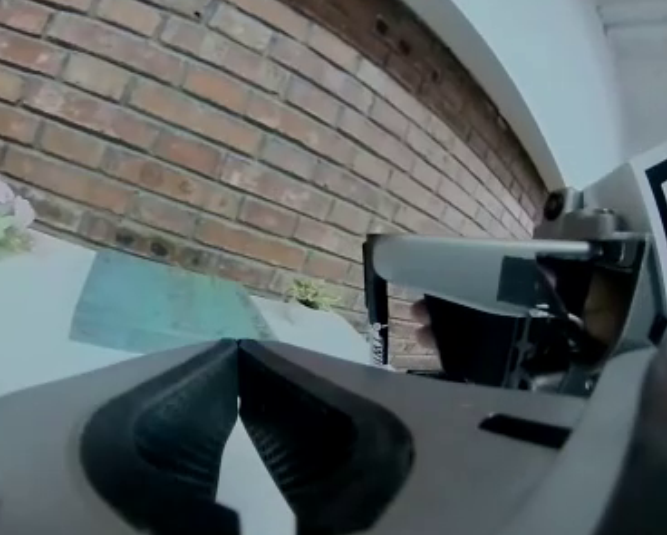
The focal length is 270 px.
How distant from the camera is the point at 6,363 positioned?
122mm

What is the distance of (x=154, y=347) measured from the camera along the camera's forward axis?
0.250 m

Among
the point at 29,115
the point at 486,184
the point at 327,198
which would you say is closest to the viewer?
the point at 29,115

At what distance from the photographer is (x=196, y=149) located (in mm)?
371

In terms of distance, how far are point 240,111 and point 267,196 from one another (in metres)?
0.161

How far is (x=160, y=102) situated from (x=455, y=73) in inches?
28.75

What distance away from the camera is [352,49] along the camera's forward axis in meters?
0.451

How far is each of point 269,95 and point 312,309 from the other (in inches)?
15.38

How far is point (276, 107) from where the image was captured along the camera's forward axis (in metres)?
0.416

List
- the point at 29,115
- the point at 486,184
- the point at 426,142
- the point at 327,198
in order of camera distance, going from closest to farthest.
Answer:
1. the point at 29,115
2. the point at 327,198
3. the point at 426,142
4. the point at 486,184

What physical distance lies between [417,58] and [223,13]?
0.455 m

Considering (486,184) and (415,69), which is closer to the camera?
(415,69)

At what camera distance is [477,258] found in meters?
0.117

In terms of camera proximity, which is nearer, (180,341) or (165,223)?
(180,341)

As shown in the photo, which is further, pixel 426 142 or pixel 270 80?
pixel 426 142

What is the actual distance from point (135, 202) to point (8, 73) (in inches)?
12.23

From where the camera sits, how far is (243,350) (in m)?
0.103

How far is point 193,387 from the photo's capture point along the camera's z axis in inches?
2.92

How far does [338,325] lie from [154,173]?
0.479 meters

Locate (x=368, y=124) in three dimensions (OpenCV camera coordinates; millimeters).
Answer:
(87, -290, 536)

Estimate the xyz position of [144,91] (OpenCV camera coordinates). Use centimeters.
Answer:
(-27.3, -26.4, 28.6)

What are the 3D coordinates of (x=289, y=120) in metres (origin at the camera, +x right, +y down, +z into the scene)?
(-0.067, -0.259, 0.439)

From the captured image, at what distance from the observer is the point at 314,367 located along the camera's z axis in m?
0.092
